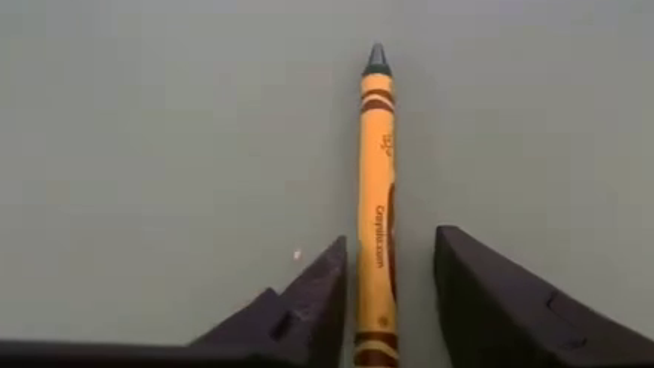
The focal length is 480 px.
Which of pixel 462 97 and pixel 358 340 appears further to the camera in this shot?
pixel 462 97

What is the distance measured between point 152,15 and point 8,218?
0.217 feet

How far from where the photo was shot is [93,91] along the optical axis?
0.125m

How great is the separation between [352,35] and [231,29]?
3.4cm

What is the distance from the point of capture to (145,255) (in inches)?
4.09

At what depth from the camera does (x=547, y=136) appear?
0.379 ft

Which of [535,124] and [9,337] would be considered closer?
[9,337]

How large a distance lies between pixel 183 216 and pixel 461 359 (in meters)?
0.064

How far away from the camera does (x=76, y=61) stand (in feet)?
0.426

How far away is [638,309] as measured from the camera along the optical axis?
0.096 m

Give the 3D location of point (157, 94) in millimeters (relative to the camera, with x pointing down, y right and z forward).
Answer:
(-23, -44, 124)

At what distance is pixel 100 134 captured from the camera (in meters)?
0.119

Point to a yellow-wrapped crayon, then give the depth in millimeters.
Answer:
(376, 222), 100 millimeters

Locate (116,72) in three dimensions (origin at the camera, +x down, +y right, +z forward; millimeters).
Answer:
(-30, -56, 128)

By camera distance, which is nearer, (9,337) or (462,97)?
(9,337)

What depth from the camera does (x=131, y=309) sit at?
0.324ft

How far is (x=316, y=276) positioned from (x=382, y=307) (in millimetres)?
20

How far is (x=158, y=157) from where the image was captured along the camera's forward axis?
115 millimetres
